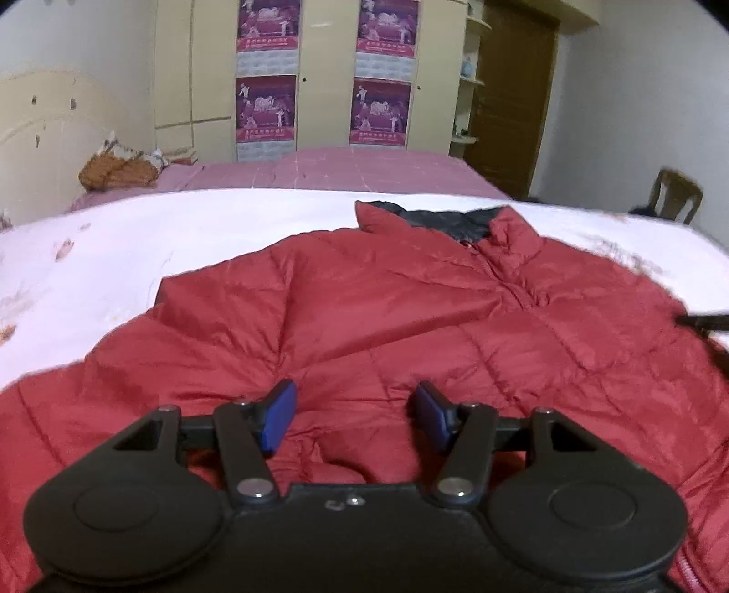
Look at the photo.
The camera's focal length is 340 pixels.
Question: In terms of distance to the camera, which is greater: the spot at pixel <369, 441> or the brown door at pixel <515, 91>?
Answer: The brown door at pixel <515, 91> is farther.

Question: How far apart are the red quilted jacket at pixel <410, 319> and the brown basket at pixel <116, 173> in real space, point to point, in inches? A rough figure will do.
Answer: The distance is about 61 in.

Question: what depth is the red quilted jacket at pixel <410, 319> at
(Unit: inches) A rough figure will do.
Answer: Approximately 7 in.

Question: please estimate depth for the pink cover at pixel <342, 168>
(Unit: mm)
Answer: About 1402 mm from the camera.

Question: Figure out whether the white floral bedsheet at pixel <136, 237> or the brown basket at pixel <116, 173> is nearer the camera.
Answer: Should be the white floral bedsheet.

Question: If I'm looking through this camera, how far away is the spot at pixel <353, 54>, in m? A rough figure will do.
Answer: I'd say 1.68 m.

